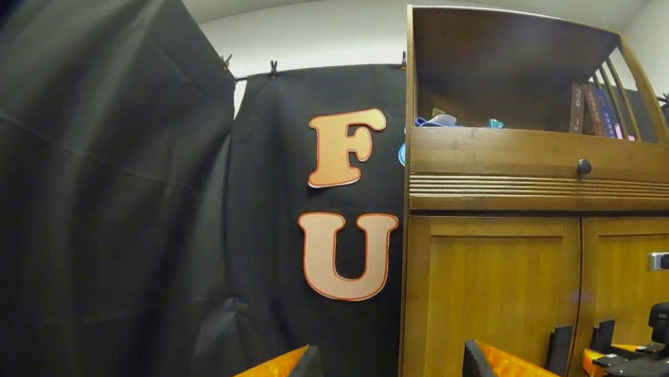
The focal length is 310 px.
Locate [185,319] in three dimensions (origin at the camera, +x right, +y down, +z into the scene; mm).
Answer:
(-465, 425, 752)

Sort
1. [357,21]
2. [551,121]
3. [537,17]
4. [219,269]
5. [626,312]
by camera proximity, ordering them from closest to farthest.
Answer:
[626,312]
[537,17]
[551,121]
[219,269]
[357,21]

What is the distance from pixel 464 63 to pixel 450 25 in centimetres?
16.8

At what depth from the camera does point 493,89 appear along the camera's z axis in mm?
836

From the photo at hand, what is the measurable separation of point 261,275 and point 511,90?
43.51 inches

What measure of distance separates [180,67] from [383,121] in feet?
2.40

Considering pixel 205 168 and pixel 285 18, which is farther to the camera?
pixel 285 18

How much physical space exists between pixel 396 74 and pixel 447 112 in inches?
14.70

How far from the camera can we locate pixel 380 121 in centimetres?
104.4

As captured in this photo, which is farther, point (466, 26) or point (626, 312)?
point (466, 26)

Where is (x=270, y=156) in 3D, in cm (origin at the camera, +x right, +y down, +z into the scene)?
(-25.0, -13.9, 114.6)

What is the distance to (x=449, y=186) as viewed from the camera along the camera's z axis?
1.389 ft

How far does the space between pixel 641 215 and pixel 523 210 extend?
0.25m

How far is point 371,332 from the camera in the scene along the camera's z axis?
2.856 ft

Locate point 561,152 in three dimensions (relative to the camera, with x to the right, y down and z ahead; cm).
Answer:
(36.0, -7.4, 38.4)

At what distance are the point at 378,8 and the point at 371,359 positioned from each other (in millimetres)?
2861

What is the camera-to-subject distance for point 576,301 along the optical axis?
12.82 inches

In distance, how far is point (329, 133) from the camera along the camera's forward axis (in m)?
1.09

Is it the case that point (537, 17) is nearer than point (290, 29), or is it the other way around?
point (537, 17)

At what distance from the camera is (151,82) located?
2.228 ft

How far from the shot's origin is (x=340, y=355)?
888mm

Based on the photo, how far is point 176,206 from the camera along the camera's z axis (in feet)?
2.66

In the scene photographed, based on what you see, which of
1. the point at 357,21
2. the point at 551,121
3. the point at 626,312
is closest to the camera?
the point at 626,312
